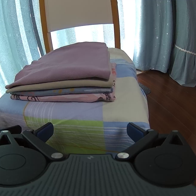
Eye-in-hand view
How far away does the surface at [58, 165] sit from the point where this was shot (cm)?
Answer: It's roughly 4.9 cm from the lens.
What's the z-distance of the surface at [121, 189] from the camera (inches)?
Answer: 1.4 in, roughly.
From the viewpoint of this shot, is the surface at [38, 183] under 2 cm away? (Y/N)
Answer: N.
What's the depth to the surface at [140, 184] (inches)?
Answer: That's 1.5 in.
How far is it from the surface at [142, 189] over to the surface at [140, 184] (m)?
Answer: Straight line: 0.003 m.
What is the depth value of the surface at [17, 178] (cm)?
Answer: Depth: 3.3 cm.
